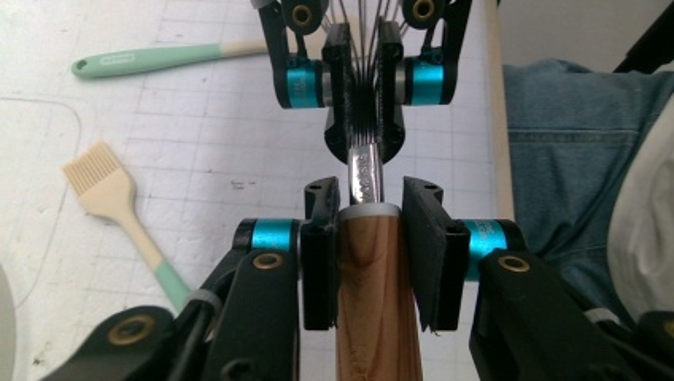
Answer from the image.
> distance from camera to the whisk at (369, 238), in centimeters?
8.2 centimeters
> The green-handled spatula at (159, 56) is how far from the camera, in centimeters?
23.9 centimeters
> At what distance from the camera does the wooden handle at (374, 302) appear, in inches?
3.1 inches
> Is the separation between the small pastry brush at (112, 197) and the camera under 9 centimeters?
no
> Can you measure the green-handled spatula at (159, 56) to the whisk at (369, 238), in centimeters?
23.0 centimeters
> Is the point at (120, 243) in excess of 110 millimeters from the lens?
yes
